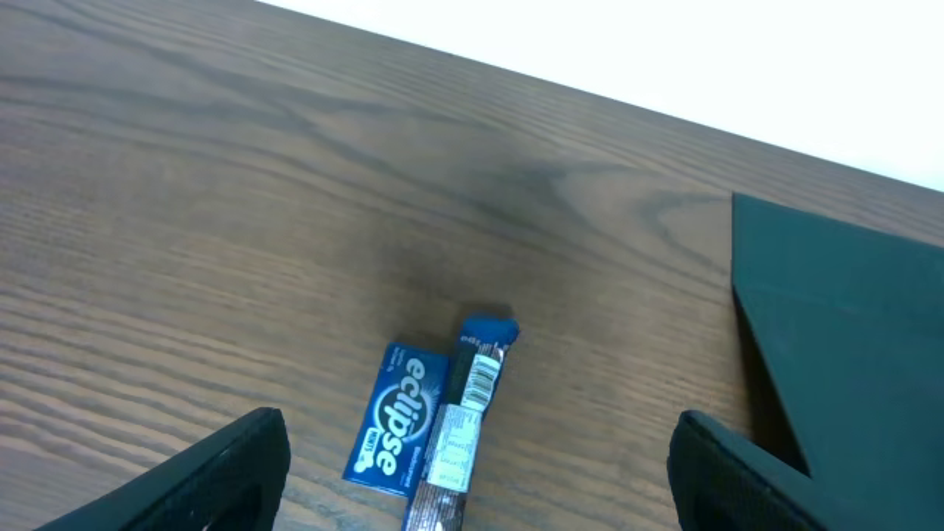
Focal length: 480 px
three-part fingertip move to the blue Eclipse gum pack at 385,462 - Left 4.7 cm, down 12.9 cm, forward 10.8 cm
